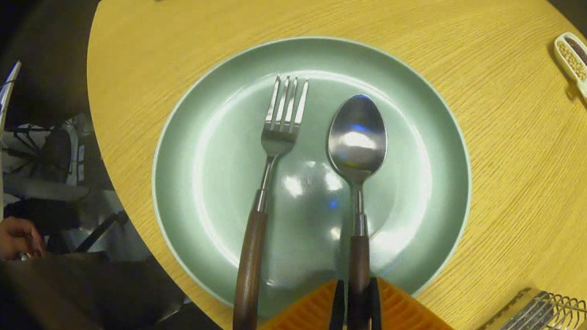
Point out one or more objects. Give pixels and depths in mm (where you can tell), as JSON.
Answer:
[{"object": "small divided dish", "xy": [586, 75]}, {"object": "wire cutlery holder", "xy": [551, 328]}, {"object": "fork", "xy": [252, 252], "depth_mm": 137}, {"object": "spoon", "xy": [357, 146], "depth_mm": 168}, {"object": "pale green plate", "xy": [404, 115], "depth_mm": 172}]

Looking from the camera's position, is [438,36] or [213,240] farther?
[438,36]

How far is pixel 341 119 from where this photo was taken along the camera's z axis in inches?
6.82

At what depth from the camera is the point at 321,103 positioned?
181mm

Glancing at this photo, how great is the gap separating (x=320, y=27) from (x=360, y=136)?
133 mm

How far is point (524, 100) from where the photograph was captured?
0.581 feet

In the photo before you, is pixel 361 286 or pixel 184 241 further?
pixel 184 241

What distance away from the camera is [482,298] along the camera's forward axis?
146mm

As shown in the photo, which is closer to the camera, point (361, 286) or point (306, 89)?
point (361, 286)

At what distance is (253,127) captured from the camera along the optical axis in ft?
0.592

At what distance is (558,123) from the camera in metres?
0.168

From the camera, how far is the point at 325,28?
0.683ft

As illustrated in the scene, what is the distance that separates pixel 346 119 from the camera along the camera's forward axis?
17.3 centimetres

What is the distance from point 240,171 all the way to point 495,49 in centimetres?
29.0

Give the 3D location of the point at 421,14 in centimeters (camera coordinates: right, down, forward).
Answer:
(11.9, -18.9, 20.8)

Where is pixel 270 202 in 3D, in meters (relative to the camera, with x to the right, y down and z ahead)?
(-0.016, 0.028, 0.171)

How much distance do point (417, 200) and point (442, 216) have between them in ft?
0.072

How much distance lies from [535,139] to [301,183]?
0.746 feet
